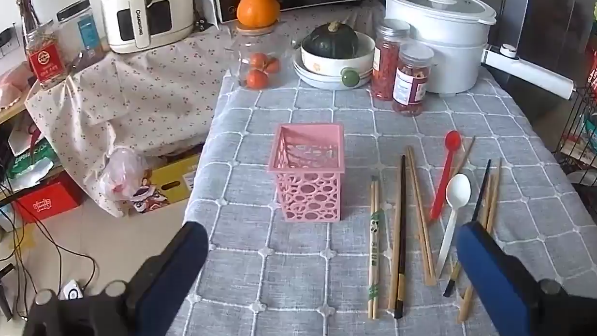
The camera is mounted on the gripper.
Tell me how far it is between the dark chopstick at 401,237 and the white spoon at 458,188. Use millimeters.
around 114 millimeters
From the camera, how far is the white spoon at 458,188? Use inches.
around 14.9 inches
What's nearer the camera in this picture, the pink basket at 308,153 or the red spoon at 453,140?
the pink basket
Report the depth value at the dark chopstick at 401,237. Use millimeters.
around 330 millimeters
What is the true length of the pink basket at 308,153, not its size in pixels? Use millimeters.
around 116 millimeters
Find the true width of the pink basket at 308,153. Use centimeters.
around 7.1 centimeters
